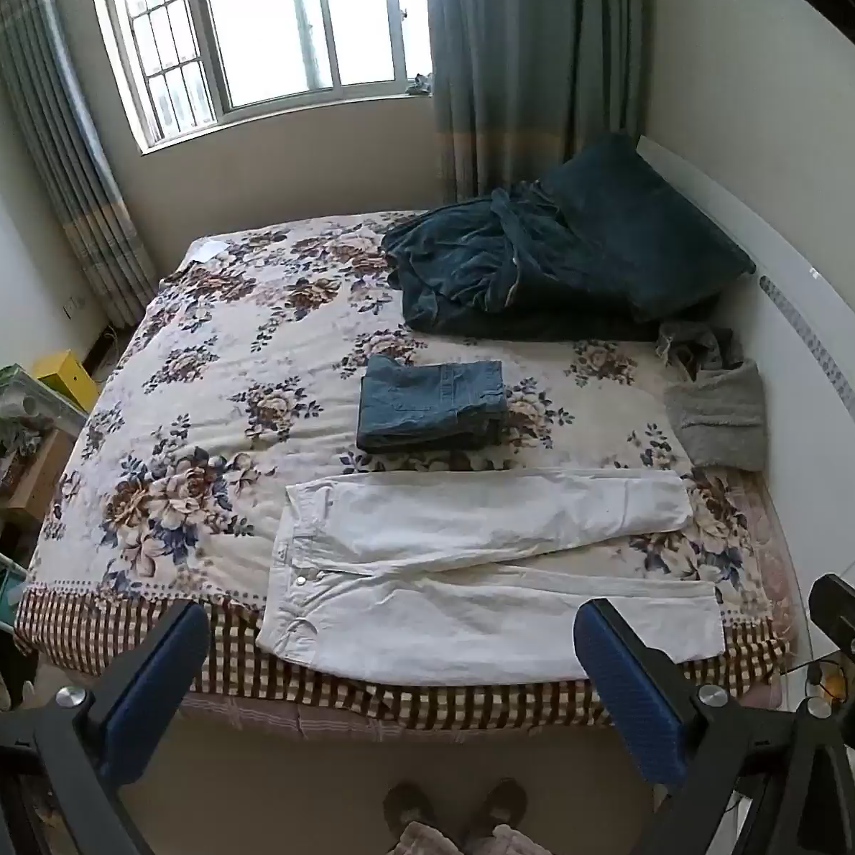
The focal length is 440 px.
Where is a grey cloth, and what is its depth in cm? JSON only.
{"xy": [450, 407], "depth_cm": 84.1}
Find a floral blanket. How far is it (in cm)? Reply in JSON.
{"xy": [230, 400], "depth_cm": 105.5}
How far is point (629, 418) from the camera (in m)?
0.952
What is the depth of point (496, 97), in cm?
122.5
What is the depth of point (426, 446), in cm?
92.7
